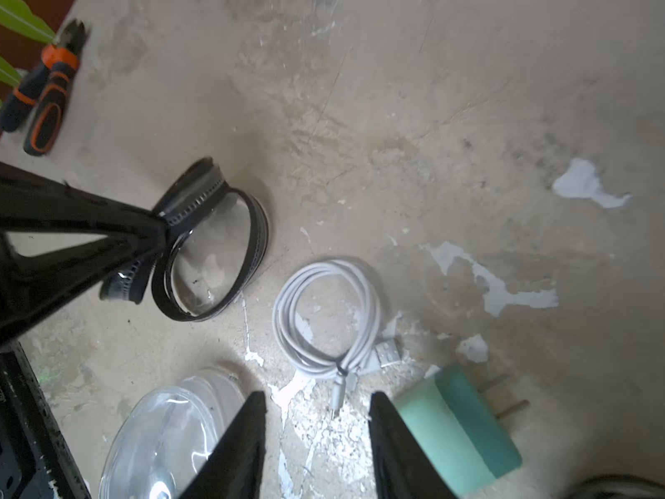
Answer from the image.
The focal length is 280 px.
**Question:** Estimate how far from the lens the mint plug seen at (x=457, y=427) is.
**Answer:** 13.1 centimetres

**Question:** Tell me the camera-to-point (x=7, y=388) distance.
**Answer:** 26.8 centimetres

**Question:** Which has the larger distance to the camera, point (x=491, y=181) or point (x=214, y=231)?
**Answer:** point (x=214, y=231)

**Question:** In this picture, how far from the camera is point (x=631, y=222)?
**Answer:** 14.6 centimetres

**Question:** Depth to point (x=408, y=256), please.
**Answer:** 17.4 centimetres

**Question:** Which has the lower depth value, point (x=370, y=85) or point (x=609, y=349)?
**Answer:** point (x=609, y=349)

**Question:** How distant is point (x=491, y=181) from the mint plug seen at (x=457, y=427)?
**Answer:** 12.2 centimetres

